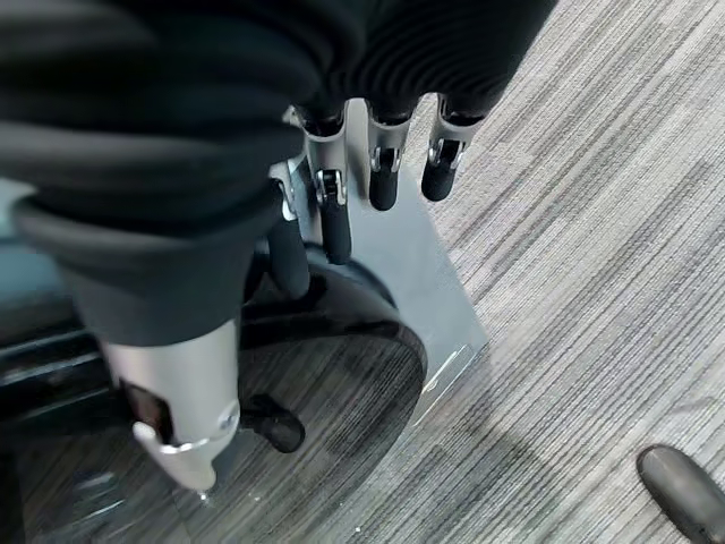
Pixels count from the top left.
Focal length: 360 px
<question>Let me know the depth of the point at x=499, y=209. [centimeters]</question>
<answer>Maybe 59.7 cm.</answer>
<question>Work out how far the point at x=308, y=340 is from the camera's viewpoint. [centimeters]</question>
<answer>Approximately 15.6 cm.</answer>
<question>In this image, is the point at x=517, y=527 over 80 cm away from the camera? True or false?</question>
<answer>False</answer>
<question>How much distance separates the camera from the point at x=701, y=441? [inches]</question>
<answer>I'd estimate 16.6 in.</answer>
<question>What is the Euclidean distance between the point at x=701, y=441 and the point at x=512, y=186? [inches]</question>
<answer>Straight line: 16.7 in.</answer>
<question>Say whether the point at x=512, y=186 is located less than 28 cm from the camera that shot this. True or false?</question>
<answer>False</answer>
